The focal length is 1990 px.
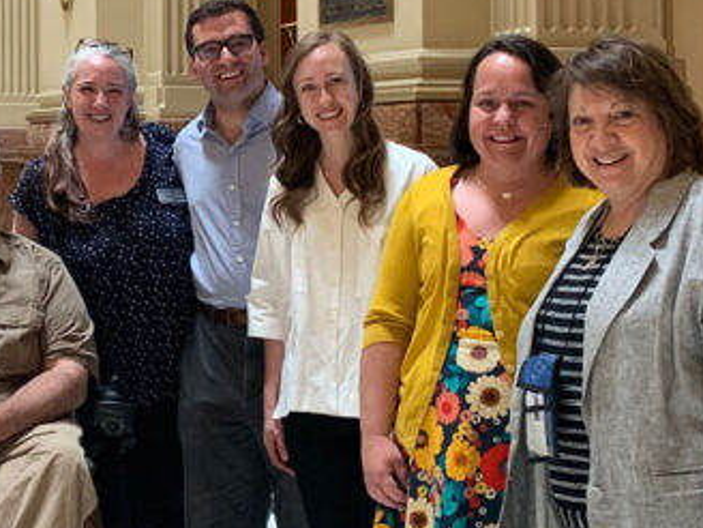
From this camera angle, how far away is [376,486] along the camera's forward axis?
3501 mm

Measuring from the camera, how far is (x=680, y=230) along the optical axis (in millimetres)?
2771

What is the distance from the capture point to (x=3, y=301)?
173 inches

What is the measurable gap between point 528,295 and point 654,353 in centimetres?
47

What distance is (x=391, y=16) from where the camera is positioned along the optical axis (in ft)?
22.2

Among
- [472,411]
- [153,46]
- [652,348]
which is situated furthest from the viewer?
[153,46]

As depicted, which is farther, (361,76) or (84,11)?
(84,11)

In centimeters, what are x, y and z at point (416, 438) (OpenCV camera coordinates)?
(11, 29, 339)

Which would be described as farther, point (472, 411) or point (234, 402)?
point (234, 402)

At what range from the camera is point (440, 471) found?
3317 mm

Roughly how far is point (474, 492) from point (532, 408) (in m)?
0.39

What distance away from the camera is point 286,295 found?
4076mm

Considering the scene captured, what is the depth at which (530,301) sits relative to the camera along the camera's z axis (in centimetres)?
319

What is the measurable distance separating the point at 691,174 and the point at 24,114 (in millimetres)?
8290

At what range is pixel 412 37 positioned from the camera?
6616 millimetres

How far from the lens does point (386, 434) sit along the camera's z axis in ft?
11.6

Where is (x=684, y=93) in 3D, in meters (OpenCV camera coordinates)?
(0.46, -0.24, 2.87)

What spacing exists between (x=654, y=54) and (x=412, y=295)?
781 millimetres

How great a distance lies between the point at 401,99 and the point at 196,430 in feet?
7.72

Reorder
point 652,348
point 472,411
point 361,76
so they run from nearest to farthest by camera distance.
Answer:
point 652,348, point 472,411, point 361,76

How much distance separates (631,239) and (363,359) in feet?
2.62

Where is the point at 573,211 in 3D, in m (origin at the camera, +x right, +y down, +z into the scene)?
(0.35, -0.08, 3.26)

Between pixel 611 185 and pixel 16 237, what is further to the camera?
pixel 16 237
